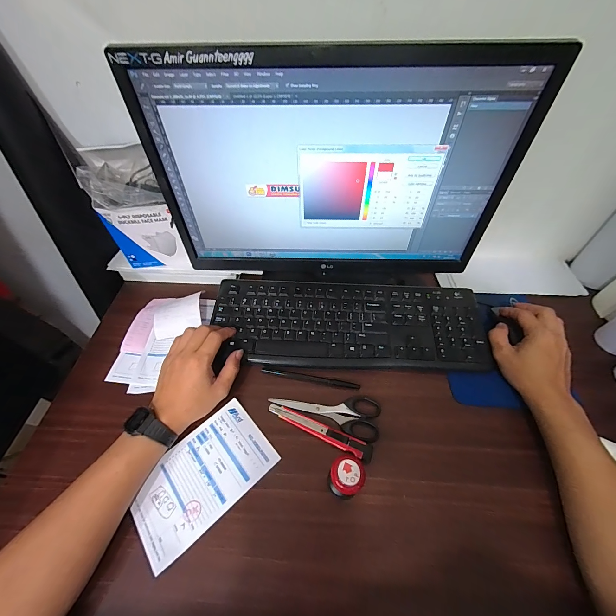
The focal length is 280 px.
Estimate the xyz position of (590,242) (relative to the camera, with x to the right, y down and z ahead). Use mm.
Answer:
(522, -121, 521)

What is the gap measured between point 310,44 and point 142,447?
454 mm

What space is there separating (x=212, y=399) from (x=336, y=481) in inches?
7.36

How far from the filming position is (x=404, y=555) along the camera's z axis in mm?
293

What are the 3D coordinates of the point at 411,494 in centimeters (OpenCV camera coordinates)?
(12.3, 22.2, 33.4)

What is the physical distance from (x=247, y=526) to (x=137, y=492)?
0.140 m

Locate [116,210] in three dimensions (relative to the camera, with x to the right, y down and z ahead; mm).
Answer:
(-283, -144, 415)

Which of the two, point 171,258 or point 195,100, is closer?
point 195,100

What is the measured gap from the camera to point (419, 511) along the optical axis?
32.0cm

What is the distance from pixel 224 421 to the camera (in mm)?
388

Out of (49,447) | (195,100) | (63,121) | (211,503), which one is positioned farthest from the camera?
(63,121)

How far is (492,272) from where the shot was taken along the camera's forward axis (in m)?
0.580

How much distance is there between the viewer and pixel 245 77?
277mm

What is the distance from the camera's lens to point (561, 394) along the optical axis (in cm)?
35.7

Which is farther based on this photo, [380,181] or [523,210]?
[523,210]

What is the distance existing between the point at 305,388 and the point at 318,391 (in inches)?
0.77

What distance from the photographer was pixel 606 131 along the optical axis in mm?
400

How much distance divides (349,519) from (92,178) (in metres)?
0.541

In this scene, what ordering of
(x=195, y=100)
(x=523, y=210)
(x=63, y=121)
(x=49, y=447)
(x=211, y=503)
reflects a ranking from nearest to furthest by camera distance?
(x=195, y=100), (x=211, y=503), (x=49, y=447), (x=63, y=121), (x=523, y=210)

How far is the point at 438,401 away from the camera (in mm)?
410

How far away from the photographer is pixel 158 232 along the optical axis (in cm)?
45.4

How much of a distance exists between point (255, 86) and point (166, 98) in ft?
0.313

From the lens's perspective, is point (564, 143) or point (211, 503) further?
point (564, 143)
